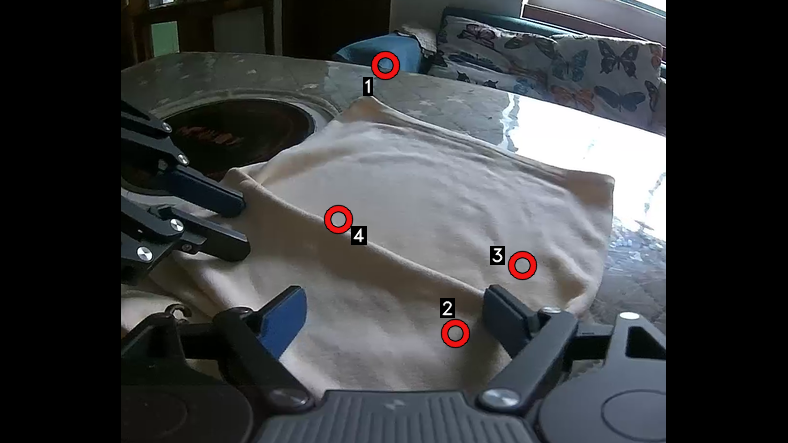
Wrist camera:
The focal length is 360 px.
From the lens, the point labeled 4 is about 23.8 cm away.
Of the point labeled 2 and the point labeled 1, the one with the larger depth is the point labeled 1.
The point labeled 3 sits 20.7 cm from the camera.
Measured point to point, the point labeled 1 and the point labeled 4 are 121.1 cm apart.
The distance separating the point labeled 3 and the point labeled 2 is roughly 7.3 cm.
